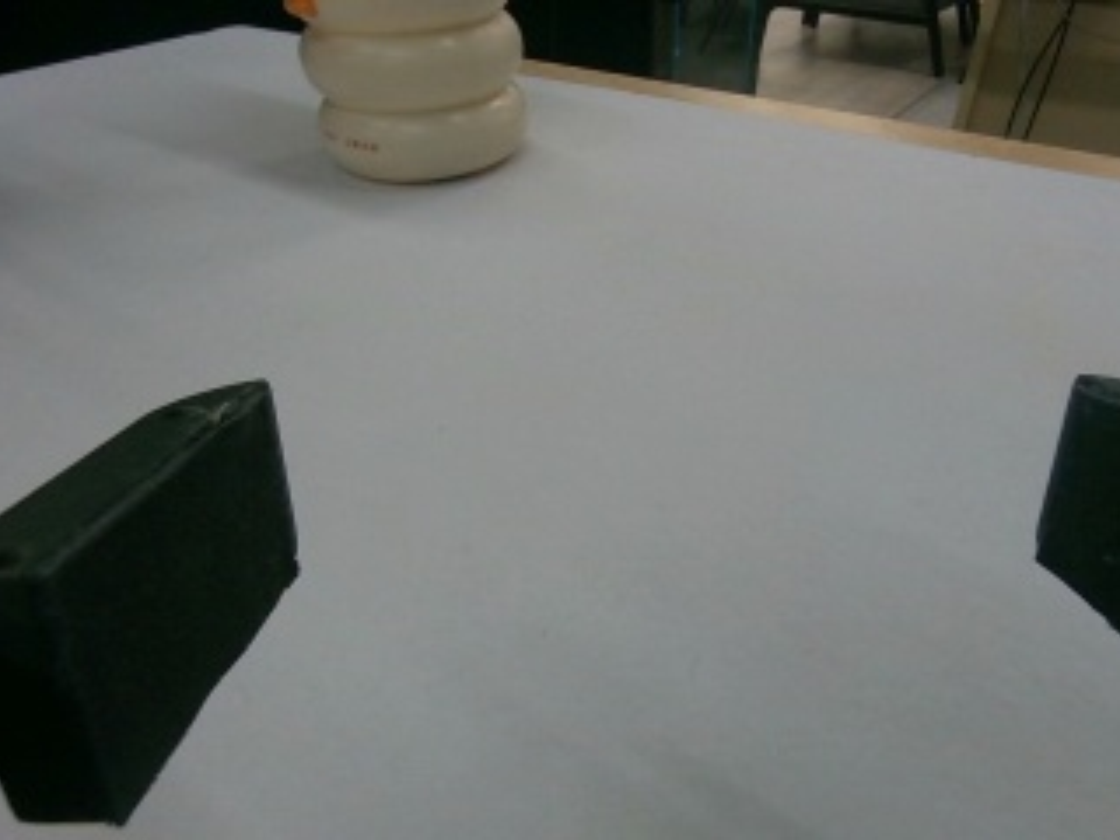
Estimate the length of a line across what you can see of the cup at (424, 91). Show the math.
Physical span ≈ 9.1 cm
Opposite edges: (320, 91), (519, 91)
Span in pixels = 519 - 320 = 199 px
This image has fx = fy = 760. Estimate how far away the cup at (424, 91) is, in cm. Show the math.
Depth = focal length × physical span / span in pixels = 760 × 9.1 / 199 = 34.8 cm
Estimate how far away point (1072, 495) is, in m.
0.084
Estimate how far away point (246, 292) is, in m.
0.282
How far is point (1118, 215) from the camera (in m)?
0.322
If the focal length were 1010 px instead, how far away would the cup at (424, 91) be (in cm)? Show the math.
Depth = focal length × physical span / span in pixels = 1010 × 9.1 / 199 = 46.2 cm
